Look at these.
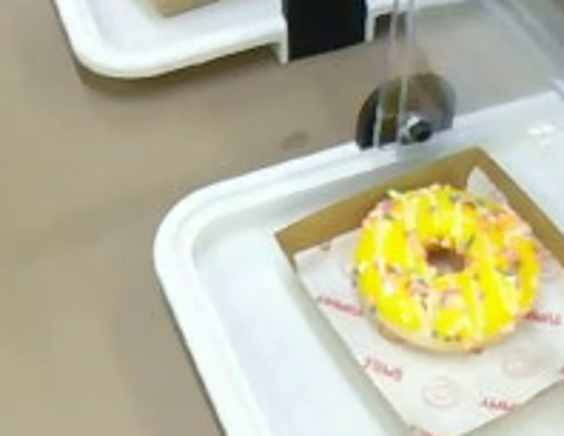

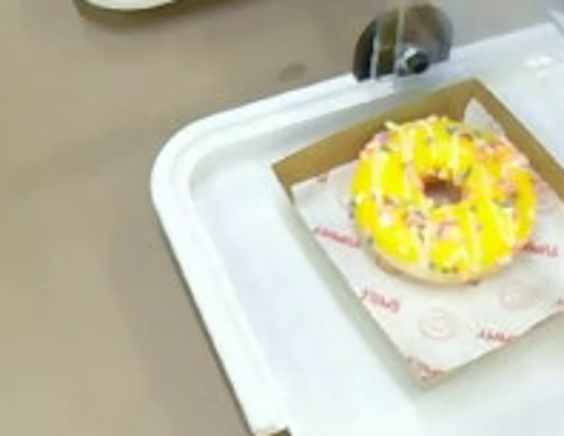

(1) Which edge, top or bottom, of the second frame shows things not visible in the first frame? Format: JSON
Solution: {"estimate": "bottom"}
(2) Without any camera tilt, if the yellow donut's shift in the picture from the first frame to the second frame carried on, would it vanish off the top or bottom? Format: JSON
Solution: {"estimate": "top"}
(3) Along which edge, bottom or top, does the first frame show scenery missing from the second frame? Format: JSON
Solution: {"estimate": "top"}
